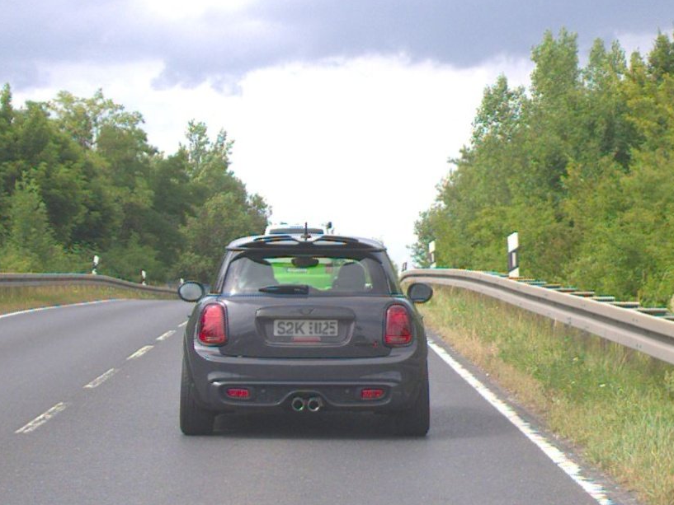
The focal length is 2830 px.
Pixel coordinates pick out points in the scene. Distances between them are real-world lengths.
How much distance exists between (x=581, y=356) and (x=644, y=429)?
8.55m

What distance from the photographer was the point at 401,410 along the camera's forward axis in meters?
18.7

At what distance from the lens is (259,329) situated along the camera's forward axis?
1877 cm

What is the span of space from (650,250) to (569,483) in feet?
84.7

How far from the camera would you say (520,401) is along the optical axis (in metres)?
23.5

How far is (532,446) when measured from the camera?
61.4 ft

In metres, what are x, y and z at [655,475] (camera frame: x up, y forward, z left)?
(-1.25, 15.95, -1.79)

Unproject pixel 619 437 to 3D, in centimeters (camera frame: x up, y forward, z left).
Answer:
(-121, 1852, -185)

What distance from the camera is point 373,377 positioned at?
61.4 feet

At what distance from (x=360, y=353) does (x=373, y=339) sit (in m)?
0.13

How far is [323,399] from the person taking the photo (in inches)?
759

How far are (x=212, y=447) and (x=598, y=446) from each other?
2550 millimetres

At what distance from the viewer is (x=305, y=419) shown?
19071 millimetres

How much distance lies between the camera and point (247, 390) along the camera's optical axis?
1871 cm

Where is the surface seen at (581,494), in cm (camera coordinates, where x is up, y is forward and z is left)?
(-131, 1544, -133)

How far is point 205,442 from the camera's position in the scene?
19.3 m

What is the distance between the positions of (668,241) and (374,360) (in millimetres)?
23348
